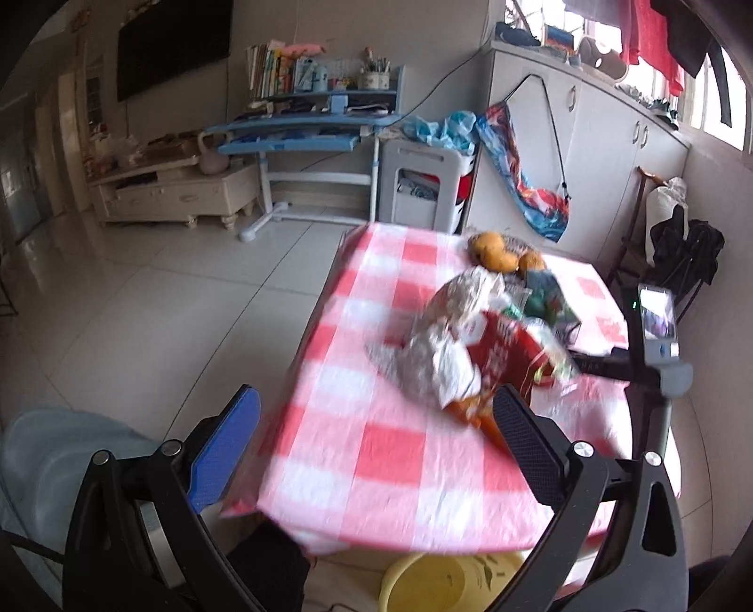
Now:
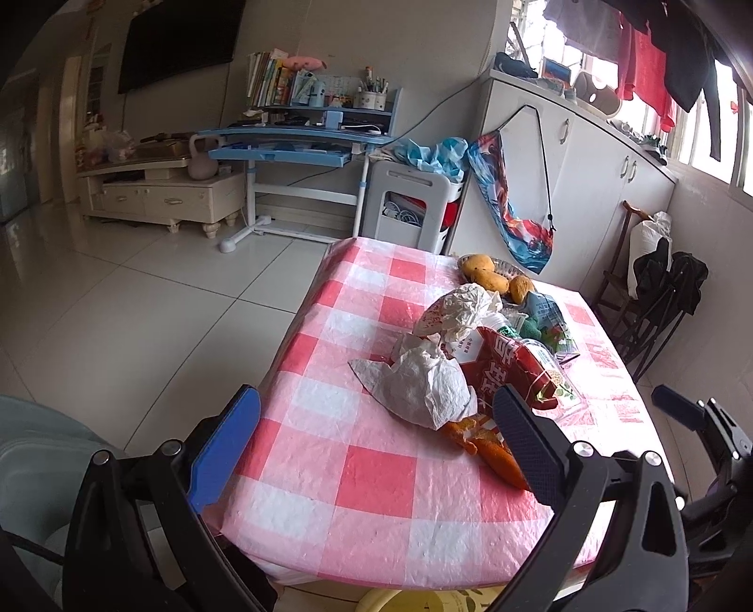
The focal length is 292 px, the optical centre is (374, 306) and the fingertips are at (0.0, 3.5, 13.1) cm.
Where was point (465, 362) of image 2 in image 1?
[470, 343]
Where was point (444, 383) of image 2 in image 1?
[449, 365]
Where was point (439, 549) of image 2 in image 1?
[444, 515]
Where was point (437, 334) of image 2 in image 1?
[445, 318]
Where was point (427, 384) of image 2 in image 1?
[433, 366]
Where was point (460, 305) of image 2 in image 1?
[462, 292]
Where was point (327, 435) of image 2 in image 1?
[346, 414]
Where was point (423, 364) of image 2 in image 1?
[430, 347]
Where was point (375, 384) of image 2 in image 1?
[389, 366]
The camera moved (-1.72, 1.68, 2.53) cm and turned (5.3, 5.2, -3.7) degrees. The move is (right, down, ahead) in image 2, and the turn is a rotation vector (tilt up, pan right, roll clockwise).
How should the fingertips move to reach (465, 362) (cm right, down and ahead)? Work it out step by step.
Match in image 1: (470, 343)
Lens distortion: small
Without the rotation = (470, 343) rotated by (-5.3, -5.2, 3.7) degrees = (439, 375)
Parallax in x = 439 - 465 = -26 px
Pixels from centre = 439 - 374 = 65 px
Depth = (focal length * move right - pixels from centre * move ahead) / parallax = (292 * (-1.72) - 65 * 2.53) / (-26) = (-502.24 - 164.45) / (-26) = -666.69 / (-26) = 25.6 cm
Right of the camera ~ 8.4 cm
Down from the camera ~ 5.2 cm
Offset = (right, down, depth) - fingertips = (8.4, 5.2, 25.6) - (0.0, 3.5, 13.1) = (8.4, 1.7, 12.5) cm
Would the fingertips close on that exact spot? no
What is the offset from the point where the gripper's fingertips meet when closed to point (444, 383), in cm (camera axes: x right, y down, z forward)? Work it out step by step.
Match in image 1: (449, 365)
Lens distortion: small
Without the rotation = (449, 365) rotated by (-5.3, -5.2, 3.7) degrees = (418, 396)
Parallax in x = 418 - 444 = -26 px
Pixels from centre = 418 - 374 = 44 px
Depth = (focal length * move right - pixels from centre * move ahead) / parallax = (292 * (-1.72) - 44 * 2.53) / (-26) = (-502.24 - 111.32) / (-26) = -613.56 / (-26) = 23.6 cm
Right of the camera ~ 6.0 cm
Down from the camera ~ 6.6 cm
Offset = (right, down, depth) - fingertips = (6.0, 6.6, 23.6) - (0.0, 3.5, 13.1) = (6.0, 3.1, 10.5) cm
Would the fingertips close on that exact spot? no
